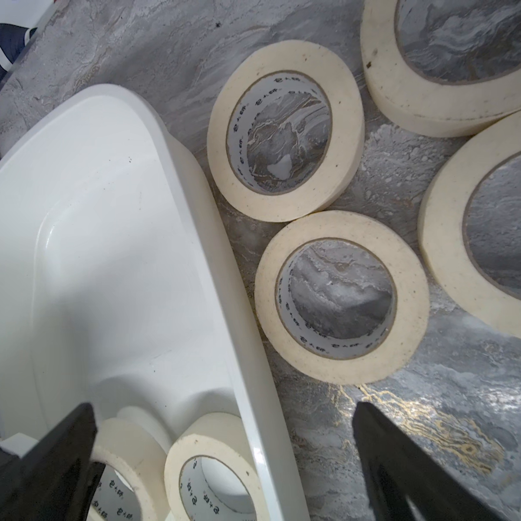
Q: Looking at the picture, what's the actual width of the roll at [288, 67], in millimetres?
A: 115 millimetres
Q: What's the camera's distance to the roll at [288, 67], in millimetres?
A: 204 millimetres
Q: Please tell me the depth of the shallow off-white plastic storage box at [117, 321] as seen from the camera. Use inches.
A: 13.8 inches
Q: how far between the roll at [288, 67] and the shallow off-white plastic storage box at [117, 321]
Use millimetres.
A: 300 millimetres
